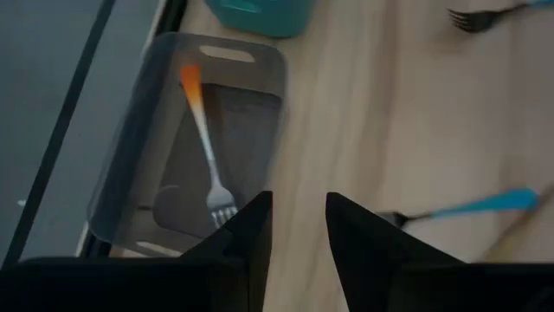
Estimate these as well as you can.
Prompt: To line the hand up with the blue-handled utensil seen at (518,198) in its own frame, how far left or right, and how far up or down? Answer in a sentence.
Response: To center the blue-handled utensil seen at (518,198) on the tool axis, the gripper moves 8.6 in right and 2.8 in down.

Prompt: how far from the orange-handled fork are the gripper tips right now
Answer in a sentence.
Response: The separation between the fingertips and the orange-handled fork measures 6.8 in.

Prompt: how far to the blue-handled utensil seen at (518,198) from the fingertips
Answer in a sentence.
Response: Measured from the fingertips, the blue-handled utensil seen at (518,198) is 10.6 in away.

